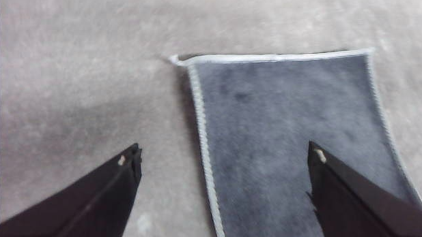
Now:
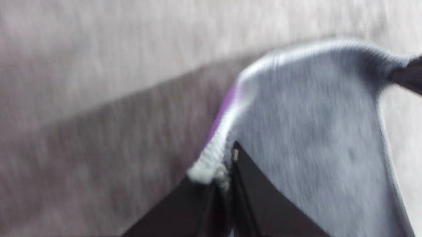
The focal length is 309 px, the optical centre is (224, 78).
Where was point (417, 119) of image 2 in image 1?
out of view
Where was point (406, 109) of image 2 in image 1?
[417, 119]
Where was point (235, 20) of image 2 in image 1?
[245, 37]
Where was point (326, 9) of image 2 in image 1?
[316, 38]
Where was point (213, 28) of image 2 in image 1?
[231, 39]
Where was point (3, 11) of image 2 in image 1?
[140, 24]
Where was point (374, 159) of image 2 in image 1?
[373, 142]
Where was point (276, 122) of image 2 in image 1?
[276, 95]
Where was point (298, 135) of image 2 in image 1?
[294, 107]
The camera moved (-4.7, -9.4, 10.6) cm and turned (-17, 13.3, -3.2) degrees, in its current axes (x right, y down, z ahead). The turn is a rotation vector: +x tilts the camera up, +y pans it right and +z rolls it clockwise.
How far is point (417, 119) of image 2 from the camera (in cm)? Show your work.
Same point in image 1: out of view, so can't triangulate
Depth by eye ≈ 35.3 cm
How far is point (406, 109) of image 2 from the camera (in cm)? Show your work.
Same point in image 1: (417, 119)
Lens distortion: small
With the camera's turn undone = (417, 119) rotated by (17, -13.3, 3.2) degrees = (329, 35)
Parallax in x = 329 - 406 = -77 px
Pixels from centre = 329 - 224 = 105 px
Depth = (focal length · move right - pixels from centre · move ahead) / parallax = (309 · (-4.7) - 105 · 10.6) / (-77) = (-1452.3 - 1113) / (-77) = -2565.3 / (-77) = 33.3 cm
